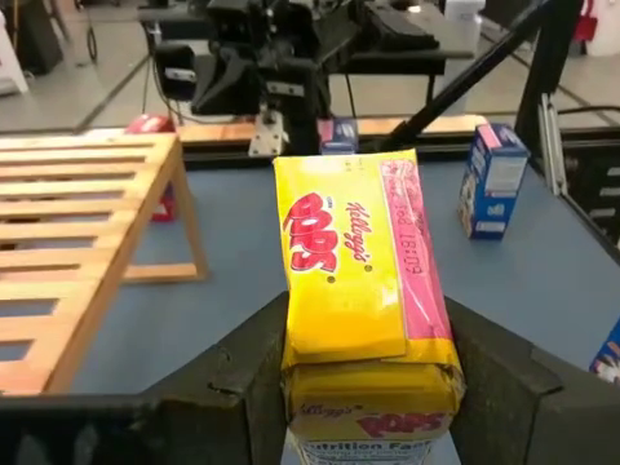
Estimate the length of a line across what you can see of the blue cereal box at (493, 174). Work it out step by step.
True size ≈ 13.4 cm
Endpoints: (477, 238), (506, 126)
Size in the image = √((506 − 477)² + (238 − 126)²) = 116 px
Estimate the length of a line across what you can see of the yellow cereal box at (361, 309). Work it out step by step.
True size ≈ 3.2 cm
Endpoints: (288, 314), (444, 305)
Size in the image = √((444 − 288)² + (314 − 305)²) = 156 px
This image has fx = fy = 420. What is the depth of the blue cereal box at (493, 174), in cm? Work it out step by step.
Depth = focal length × true size / size in the image = 420 × 13.4 / 116 = 48.5 cm
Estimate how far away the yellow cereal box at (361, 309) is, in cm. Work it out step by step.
Depth = focal length × true size / size in the image = 420 × 3.2 / 156 = 8.6 cm
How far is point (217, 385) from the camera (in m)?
0.061
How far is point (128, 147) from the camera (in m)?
0.360
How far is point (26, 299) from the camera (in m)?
0.217
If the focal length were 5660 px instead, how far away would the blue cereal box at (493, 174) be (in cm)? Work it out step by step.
Depth = focal length × true size / size in the image = 5660 × 13.4 / 116 = 653.8 cm
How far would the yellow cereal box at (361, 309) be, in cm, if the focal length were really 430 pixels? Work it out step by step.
Depth = focal length × true size / size in the image = 430 × 3.2 / 156 = 8.8 cm
